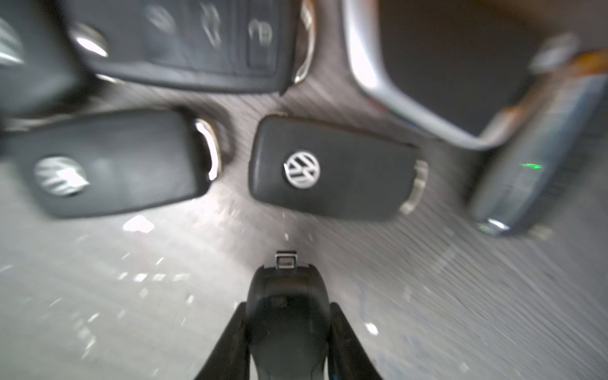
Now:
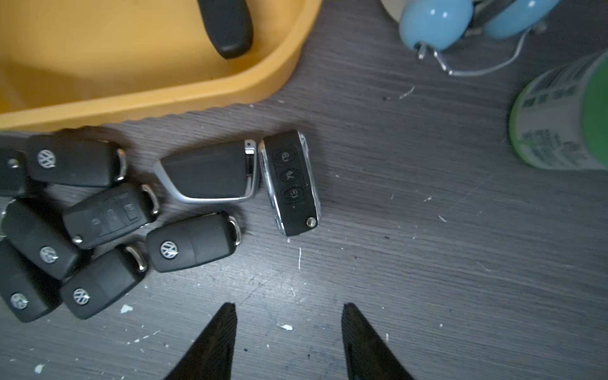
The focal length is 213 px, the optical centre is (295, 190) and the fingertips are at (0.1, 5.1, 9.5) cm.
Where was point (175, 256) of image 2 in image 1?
[309, 188]
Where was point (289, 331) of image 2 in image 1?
[372, 335]
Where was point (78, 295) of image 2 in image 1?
[53, 172]
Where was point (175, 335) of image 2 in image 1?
[211, 289]
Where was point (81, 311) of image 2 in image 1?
[54, 203]
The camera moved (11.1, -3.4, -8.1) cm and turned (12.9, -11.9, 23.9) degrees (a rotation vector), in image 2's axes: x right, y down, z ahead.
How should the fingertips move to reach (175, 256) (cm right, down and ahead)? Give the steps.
Match in image 1: (309, 188)
Lens distortion: small
Corrected for the turn = (309, 188) rotated by (-12.9, 11.9, -23.9) degrees = (362, 221)
Disparity in x = 362 - 175 = 187 px
Pixels from centre = 362 - 295 = 67 px
Depth = (focal length × move right - pixels from centre × move ahead) / disparity = (213 × 11.1 - 67 × (-8.1)) / 187 = (2364.3 - (-542.7)) / 187 = 2907 / 187 = 15.5 cm
Right of the camera ≈ -8.7 cm
Down from the camera ≈ 4.5 cm
From the fingertips = (right, down, depth) - fingertips = (-8.7, 4.5, 15.5) - (0.1, 5.1, 9.5) = (-8.8, -0.6, 6.0) cm
Between the fingers? no
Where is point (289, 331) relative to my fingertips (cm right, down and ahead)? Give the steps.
Match in image 1: (372, 335)
Lens distortion: small
Corrected for the turn = (372, 335) rotated by (-12.9, 11.9, -23.9) degrees = (537, 374)
Disparity in x = 537 - 289 = 248 px
Pixels from centre = 537 - 295 = 242 px
Depth = (focal length × move right - pixels from centre × move ahead) / disparity = (213 × 11.1 - 242 × (-8.1)) / 248 = (2364.3 - (-1960.2)) / 248 = 4324.5 / 248 = 17.4 cm
Right of the camera ≈ -0.5 cm
Down from the camera ≈ 10.7 cm
From the fingertips = (right, down, depth) - fingertips = (-0.5, 10.7, 17.4) - (0.1, 5.1, 9.5) = (-0.6, 5.6, 7.9) cm
Between the fingers? no
